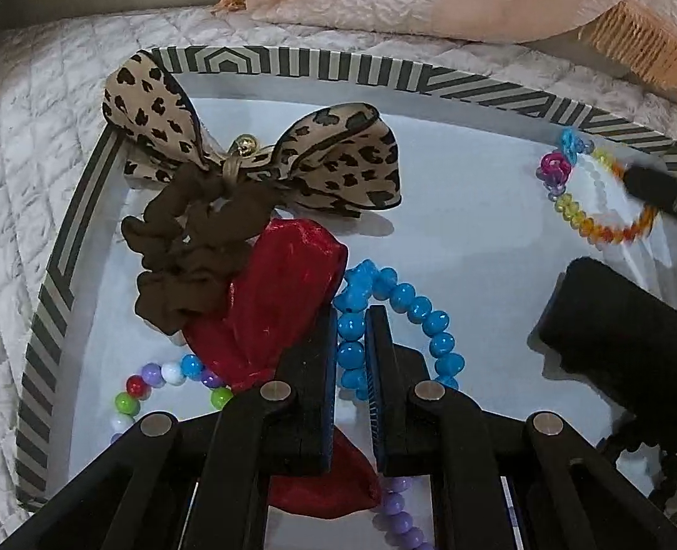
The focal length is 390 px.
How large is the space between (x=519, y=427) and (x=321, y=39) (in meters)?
0.251

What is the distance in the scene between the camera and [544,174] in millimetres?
188

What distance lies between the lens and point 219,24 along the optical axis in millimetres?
230

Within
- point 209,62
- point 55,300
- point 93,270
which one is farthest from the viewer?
point 209,62

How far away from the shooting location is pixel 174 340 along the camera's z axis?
150 millimetres

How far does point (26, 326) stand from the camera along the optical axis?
5.96 inches

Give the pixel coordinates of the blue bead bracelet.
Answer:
[403, 318]

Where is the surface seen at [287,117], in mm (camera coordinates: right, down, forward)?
(-28, -83, 191)

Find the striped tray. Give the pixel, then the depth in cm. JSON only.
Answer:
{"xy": [59, 255], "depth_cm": 12.7}

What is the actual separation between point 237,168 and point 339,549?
16.5 centimetres

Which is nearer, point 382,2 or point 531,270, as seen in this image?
point 531,270

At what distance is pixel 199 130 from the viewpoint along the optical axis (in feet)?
0.495

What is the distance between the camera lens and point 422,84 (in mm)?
175

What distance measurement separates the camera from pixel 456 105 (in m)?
0.185

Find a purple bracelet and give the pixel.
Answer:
(403, 524)

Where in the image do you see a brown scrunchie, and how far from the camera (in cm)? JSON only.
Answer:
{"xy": [190, 249], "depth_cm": 14.0}

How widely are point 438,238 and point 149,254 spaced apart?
0.413ft

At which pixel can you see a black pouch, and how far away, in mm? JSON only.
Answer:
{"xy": [622, 349], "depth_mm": 132}

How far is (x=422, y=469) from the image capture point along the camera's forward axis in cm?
7.1

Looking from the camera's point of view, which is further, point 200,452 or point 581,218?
point 581,218

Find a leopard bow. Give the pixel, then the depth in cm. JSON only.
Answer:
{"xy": [253, 149], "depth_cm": 16.8}

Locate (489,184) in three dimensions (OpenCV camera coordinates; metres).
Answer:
(0.078, -0.045, 0.185)

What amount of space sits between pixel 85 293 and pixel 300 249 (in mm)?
103
